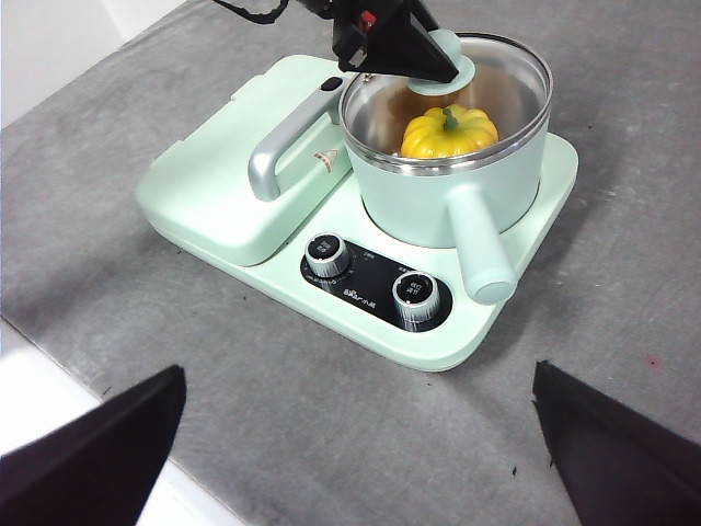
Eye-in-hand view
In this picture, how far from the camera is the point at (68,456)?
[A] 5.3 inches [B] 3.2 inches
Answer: [B] 3.2 inches
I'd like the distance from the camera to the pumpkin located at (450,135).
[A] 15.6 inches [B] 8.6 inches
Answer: [A] 15.6 inches
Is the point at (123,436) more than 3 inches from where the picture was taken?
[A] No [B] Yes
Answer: [B] Yes
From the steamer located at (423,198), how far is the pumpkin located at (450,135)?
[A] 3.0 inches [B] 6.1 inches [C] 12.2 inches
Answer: [A] 3.0 inches
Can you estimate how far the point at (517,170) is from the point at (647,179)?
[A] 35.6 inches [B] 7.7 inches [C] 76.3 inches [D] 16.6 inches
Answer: [B] 7.7 inches
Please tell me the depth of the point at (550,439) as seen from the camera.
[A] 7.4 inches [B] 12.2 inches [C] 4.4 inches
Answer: [C] 4.4 inches
